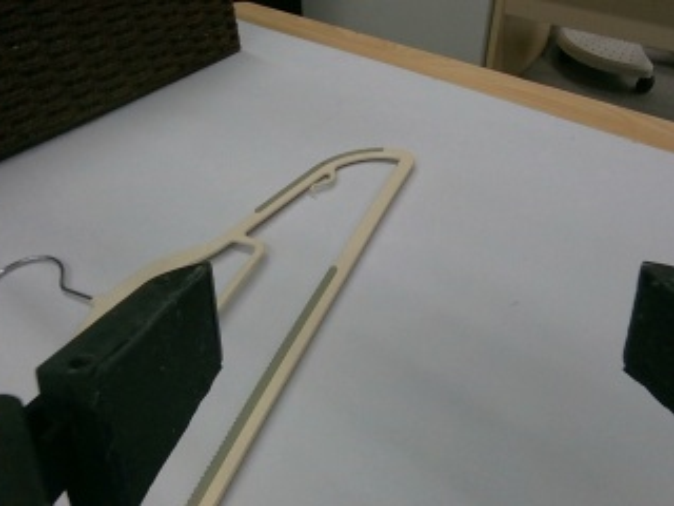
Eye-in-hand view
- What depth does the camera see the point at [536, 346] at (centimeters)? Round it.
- Roughly 24 centimeters from the viewpoint.
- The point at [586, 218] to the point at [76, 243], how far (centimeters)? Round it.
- About 35 centimeters apart.
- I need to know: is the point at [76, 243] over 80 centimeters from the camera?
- no
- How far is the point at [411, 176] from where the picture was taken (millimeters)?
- It's about 352 millimeters away.
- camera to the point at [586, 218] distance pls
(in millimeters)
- Somewhere near 307 millimeters.
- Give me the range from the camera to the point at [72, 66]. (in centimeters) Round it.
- Estimated at 40 centimeters.
